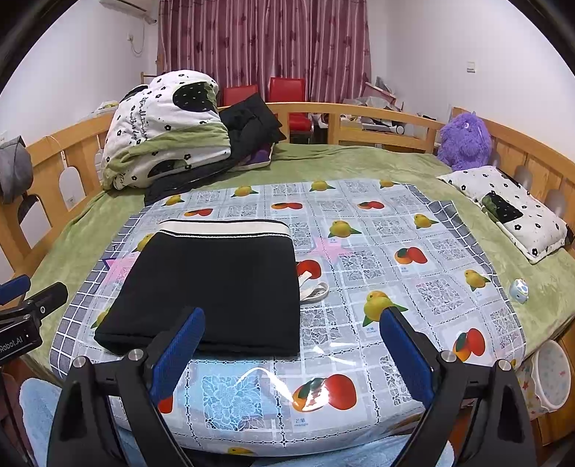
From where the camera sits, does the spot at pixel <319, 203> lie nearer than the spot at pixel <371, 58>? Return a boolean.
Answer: True
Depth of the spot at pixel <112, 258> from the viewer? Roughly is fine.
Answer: 456 millimeters.
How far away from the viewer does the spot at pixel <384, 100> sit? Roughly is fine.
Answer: 1783 millimeters.
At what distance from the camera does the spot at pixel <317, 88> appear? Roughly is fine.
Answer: 2122 millimeters.
